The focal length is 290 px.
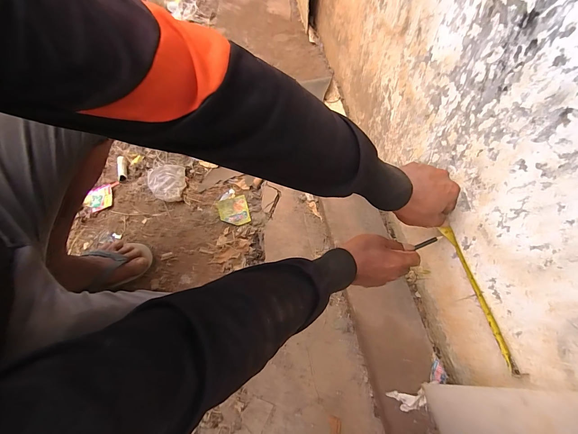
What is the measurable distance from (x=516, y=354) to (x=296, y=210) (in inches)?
18.68

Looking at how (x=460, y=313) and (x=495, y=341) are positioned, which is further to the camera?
(x=460, y=313)

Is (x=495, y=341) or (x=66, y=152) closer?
(x=495, y=341)

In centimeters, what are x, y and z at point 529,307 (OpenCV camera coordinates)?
(27.7, 10.5, 33.8)

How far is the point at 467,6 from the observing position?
34.9 cm

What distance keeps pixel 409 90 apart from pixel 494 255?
299 millimetres

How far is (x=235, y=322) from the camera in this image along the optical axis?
272mm

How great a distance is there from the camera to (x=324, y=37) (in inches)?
36.22

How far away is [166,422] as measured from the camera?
8.15 inches

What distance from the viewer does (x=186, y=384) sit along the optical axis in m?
0.222

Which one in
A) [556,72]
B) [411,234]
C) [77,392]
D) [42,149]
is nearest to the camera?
[77,392]

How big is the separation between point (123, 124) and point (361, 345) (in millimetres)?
513

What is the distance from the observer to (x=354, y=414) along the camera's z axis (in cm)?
52.6

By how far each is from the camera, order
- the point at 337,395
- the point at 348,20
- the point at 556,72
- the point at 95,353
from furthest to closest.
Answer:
1. the point at 348,20
2. the point at 337,395
3. the point at 556,72
4. the point at 95,353

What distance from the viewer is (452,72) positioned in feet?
1.288

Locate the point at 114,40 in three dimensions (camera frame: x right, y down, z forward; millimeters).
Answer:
(-115, -116, 192)

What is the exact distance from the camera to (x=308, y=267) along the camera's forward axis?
37.4 centimetres

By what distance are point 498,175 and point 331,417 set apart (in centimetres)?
47.6

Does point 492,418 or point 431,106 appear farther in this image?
point 431,106

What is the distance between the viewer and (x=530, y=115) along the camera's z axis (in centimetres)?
29.5

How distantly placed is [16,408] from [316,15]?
1.135 m

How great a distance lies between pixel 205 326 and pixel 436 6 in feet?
1.617

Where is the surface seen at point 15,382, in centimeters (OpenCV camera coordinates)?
(-15.7, 9.5, 16.9)
